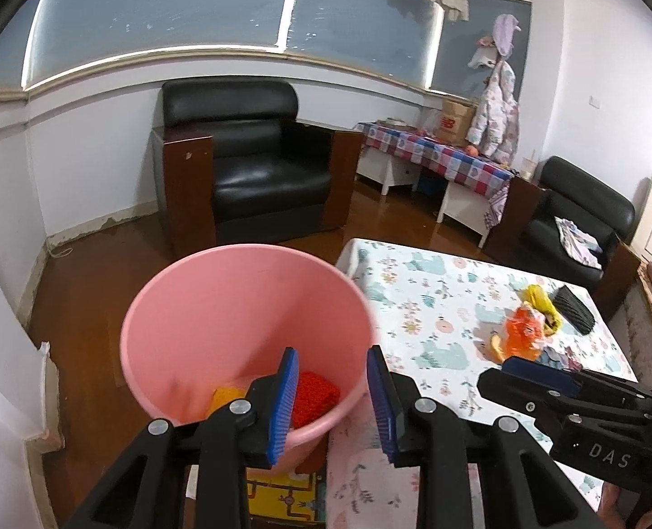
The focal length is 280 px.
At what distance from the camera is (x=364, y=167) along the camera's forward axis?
2246mm

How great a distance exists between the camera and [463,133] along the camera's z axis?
5.624 ft

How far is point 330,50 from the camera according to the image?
5.074 feet

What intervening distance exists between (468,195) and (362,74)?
4.009 feet

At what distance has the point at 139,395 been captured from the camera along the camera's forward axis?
14.2cm

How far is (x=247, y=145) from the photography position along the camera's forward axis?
4.418 ft

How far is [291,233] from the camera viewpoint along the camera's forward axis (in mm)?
1322

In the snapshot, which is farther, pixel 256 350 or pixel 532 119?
pixel 532 119

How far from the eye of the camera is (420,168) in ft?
7.384

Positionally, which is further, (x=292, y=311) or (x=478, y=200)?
(x=478, y=200)

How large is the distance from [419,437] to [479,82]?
108.02 inches

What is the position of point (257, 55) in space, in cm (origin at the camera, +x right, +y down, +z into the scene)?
(-41.6, -126.4, 128.3)

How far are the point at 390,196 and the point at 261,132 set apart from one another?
3.842ft

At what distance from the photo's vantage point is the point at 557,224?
120.2 cm

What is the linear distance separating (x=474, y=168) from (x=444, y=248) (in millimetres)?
550

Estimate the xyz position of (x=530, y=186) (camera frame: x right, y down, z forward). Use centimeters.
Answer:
(111.6, -45.5, 118.5)

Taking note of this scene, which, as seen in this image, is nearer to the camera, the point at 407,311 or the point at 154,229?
the point at 407,311

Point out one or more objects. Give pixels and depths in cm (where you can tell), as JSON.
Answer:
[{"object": "yellow box", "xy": [282, 498], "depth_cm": 26.7}, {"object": "red scrap", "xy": [314, 396]}, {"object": "pink bucket", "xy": [210, 313], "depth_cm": 30.8}, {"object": "checkered-cloth side table", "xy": [436, 153], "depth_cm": 165.4}, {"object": "black armchair", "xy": [255, 164], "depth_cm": 122.8}]
